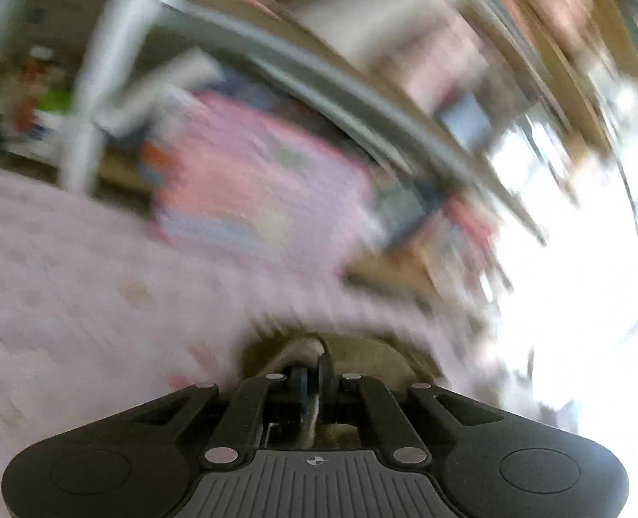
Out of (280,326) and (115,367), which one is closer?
(115,367)

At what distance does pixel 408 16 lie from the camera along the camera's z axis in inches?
12.62

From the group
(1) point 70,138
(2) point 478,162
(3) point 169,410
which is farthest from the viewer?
(2) point 478,162

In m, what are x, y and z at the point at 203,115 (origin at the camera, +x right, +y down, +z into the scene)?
(-0.154, -0.196, 0.385)

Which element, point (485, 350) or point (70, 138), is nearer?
point (70, 138)

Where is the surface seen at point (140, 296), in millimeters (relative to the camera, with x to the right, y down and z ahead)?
(-196, 38, 313)

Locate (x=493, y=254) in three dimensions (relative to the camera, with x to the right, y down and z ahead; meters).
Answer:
(0.429, -0.018, 0.713)

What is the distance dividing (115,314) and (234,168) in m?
0.251

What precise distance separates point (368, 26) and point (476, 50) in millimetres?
217

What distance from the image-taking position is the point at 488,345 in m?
0.636

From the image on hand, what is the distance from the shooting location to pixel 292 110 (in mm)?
469

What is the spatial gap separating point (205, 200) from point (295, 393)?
14.80 inches

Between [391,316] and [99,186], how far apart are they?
54.9 centimetres

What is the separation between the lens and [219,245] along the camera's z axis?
0.442 meters

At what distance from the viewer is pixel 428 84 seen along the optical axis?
40.7cm

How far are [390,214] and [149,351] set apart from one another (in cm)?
49.8

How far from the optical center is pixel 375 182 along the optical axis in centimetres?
57.8

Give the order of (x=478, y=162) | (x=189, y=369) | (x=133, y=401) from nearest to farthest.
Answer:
(x=133, y=401) → (x=189, y=369) → (x=478, y=162)

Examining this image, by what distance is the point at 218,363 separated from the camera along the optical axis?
1.011ft

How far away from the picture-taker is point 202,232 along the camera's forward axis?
425 mm

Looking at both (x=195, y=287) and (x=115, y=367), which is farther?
(x=195, y=287)

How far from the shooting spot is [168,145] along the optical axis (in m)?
0.396

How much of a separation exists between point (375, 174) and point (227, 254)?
0.302 meters
